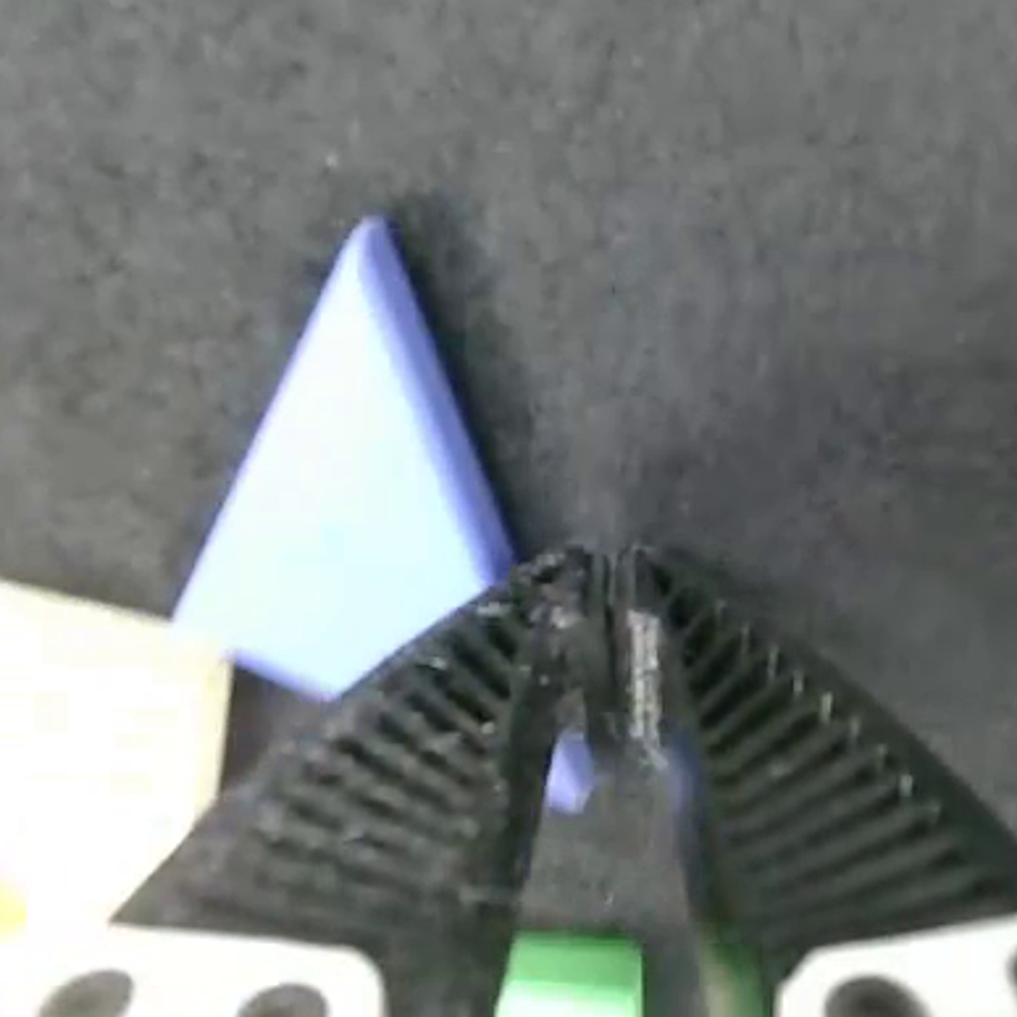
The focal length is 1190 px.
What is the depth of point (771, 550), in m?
0.125
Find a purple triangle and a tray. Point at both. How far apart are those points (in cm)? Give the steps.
Purple triangle: pixel (353, 490), depth ~ 11.7 cm
Tray: pixel (17, 702), depth ~ 13.1 cm
Offset in the image plane ~ 4.7 cm
Depth offset = 13.1 - 11.7 = 1.4 cm
Straight-line distance = sqrt(offset in the image plane**2 + depth offset**2) = sqrt(4.7**2 + 1.4**2) = 4.9 cm
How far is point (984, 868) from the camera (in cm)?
8.5
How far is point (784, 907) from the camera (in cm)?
8.3
